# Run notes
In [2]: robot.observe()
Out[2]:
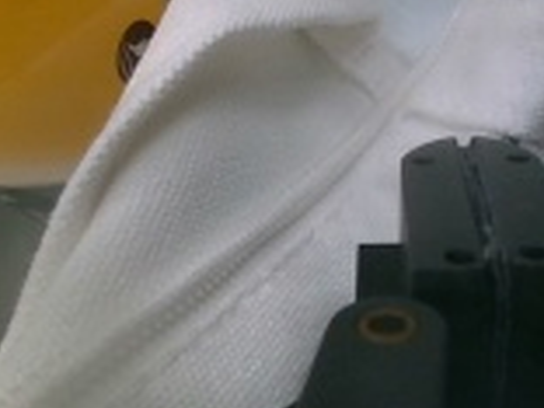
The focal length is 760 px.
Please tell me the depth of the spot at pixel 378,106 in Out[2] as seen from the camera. Approximately 5.5 in.
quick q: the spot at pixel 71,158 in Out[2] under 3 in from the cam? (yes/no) No.
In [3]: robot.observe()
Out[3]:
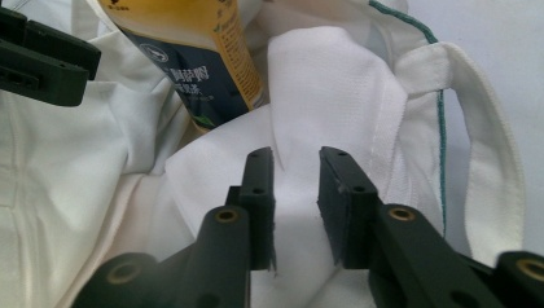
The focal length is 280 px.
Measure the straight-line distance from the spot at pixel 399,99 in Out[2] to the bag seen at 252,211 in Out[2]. I'd say 1.7 in.
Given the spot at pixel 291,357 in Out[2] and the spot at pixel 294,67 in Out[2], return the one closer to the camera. That's the spot at pixel 291,357 in Out[2].
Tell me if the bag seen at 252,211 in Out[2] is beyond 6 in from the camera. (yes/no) No.
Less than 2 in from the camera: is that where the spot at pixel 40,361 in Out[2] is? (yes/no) No.
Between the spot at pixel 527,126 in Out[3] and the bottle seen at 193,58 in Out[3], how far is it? approx 8.3 in
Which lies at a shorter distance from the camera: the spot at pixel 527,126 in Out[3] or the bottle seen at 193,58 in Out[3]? The bottle seen at 193,58 in Out[3] is closest.
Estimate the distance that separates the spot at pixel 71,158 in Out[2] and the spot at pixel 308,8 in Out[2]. Somewhere around 1.8 in.
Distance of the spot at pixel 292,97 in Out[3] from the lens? Maybe 6.3 in.
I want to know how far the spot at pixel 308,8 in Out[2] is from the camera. It's about 5.0 in away.
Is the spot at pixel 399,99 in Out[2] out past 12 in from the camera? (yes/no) No.
